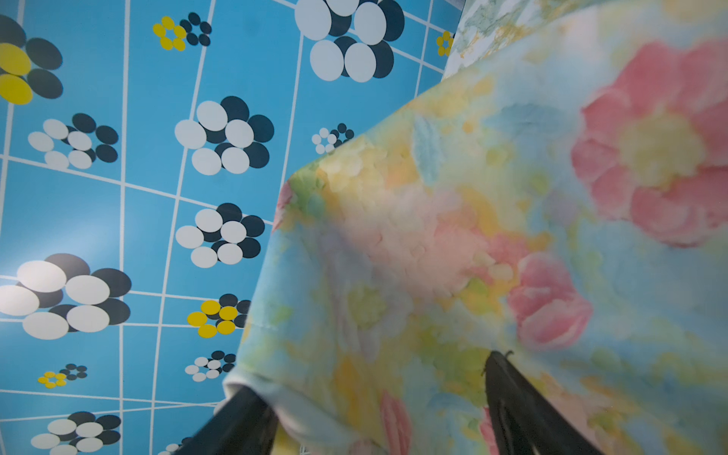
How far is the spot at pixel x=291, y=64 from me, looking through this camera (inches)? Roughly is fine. 13
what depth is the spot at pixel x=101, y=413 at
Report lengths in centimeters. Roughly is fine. 43
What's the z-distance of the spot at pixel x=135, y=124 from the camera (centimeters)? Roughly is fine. 31
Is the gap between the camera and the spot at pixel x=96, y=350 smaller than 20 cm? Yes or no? no
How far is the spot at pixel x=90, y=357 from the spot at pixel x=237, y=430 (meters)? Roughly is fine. 0.55
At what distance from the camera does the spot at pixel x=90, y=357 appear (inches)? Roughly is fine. 16
